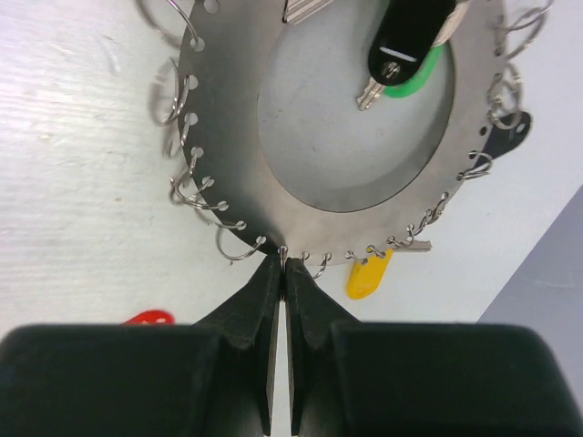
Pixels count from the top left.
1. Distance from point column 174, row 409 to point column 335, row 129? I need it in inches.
5.6 in.
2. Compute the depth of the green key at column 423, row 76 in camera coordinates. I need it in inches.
5.8 in.
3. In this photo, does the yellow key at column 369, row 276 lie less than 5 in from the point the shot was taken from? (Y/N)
N.
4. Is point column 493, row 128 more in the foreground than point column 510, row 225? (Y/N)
Y.
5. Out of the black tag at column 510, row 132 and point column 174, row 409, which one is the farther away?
The black tag at column 510, row 132.
